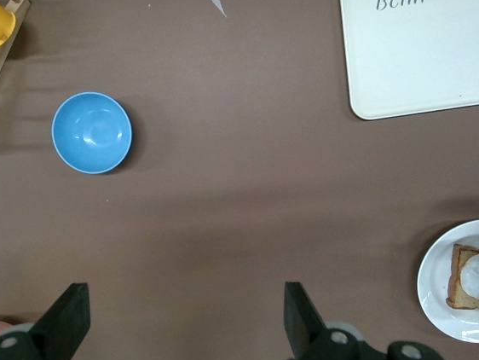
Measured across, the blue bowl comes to 131 mm.
